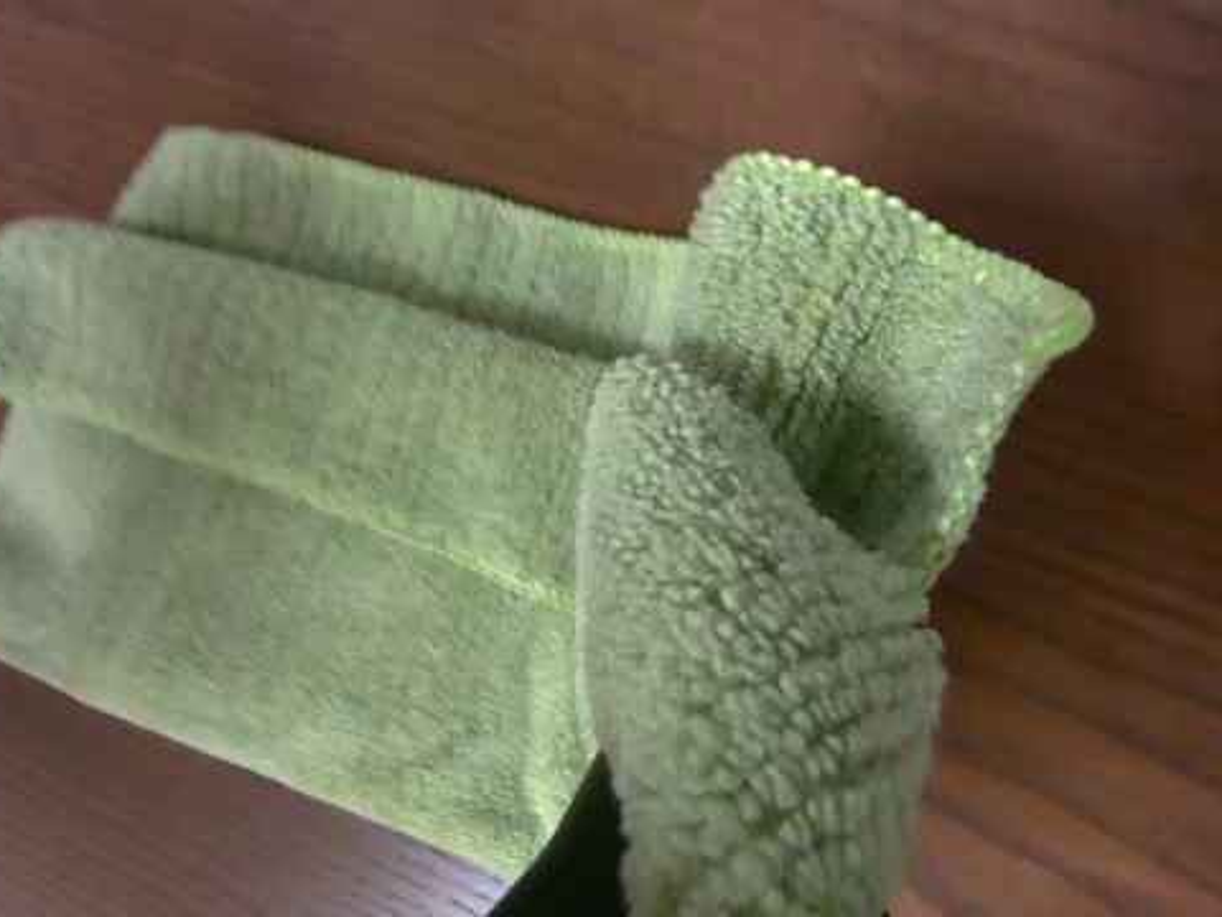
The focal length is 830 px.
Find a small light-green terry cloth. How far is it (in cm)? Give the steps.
Position in the image: (484, 487)
Opposite edges: (357, 811), (561, 219)
Apparent size = sqrt((561 - 357)**2 + (811 - 219)**2) = 626 px
Real size ~ 14.1 cm
Depth = focal length * real size / apparent size = 830 * 14.1 / 626 = 18.7 cm
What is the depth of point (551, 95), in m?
0.20
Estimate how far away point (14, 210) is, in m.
0.22
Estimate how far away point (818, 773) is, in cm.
6.6
